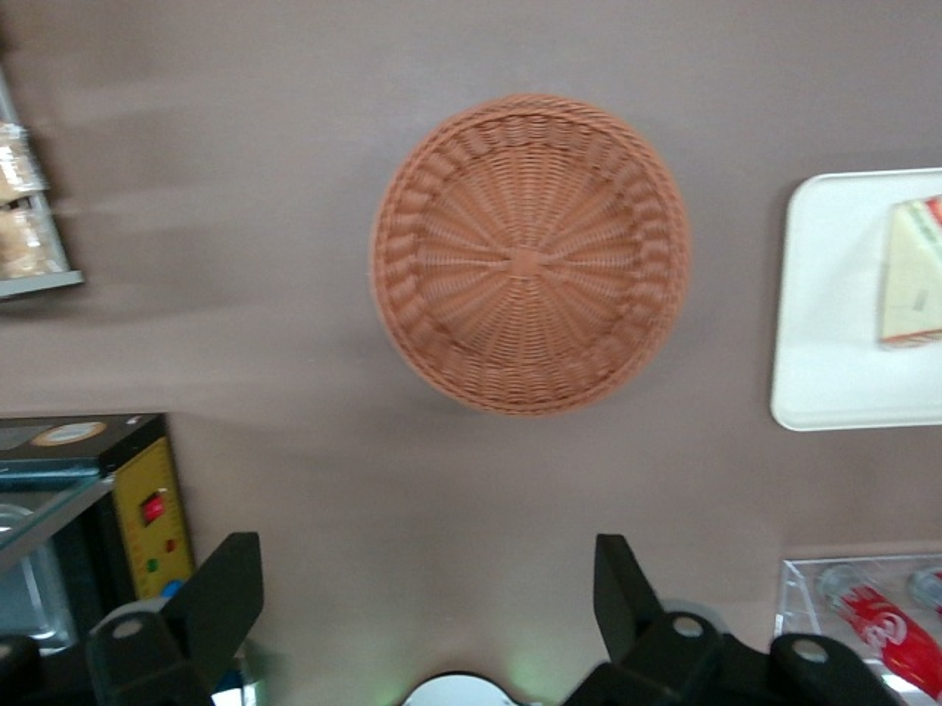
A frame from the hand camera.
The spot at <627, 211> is 0.019 metres above the table.
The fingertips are 0.444 metres off the table.
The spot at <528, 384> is 0.031 metres above the table.
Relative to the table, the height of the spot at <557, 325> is 0.016 metres.
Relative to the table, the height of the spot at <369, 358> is 0.000 metres.
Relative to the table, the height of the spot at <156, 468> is 0.044 metres.
